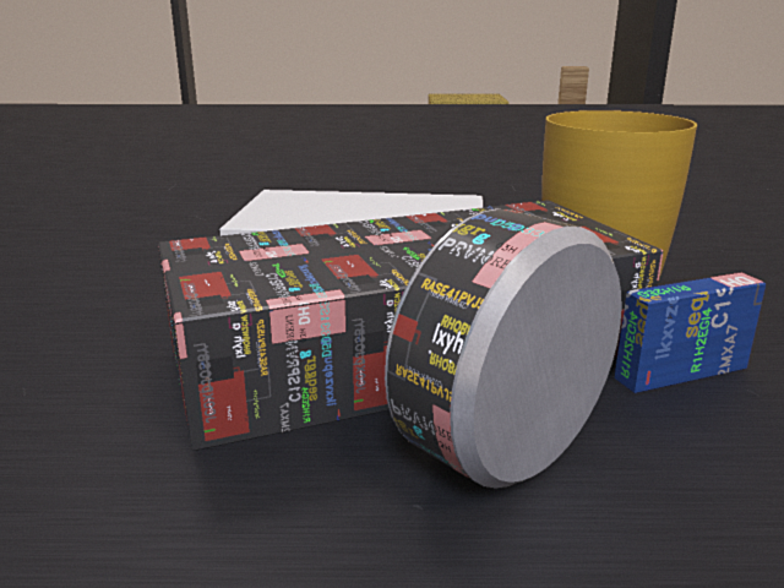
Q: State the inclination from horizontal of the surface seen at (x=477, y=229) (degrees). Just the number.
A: 16
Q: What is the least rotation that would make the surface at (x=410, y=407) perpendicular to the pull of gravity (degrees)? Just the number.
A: 83
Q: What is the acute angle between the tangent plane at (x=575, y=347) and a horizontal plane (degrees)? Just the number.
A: 90
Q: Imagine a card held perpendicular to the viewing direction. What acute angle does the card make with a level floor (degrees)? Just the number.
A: 67
